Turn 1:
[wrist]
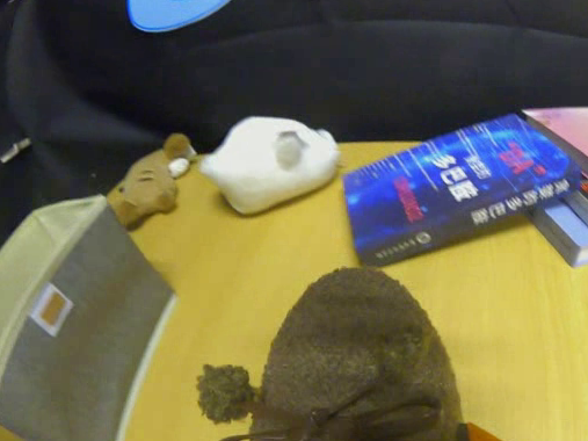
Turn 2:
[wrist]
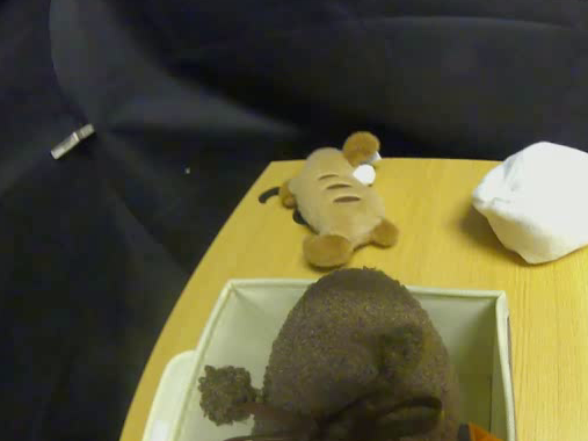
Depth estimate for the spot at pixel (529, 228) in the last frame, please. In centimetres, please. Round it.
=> 33 centimeters
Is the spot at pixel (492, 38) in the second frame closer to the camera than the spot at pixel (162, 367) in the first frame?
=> no
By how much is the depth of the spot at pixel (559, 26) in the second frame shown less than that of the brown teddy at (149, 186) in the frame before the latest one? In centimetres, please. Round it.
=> 27 centimeters
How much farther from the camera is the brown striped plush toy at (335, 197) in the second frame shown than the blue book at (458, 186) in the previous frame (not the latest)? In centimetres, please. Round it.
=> 10 centimeters
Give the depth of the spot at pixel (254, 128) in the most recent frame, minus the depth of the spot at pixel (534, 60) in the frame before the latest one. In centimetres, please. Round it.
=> 22 centimeters
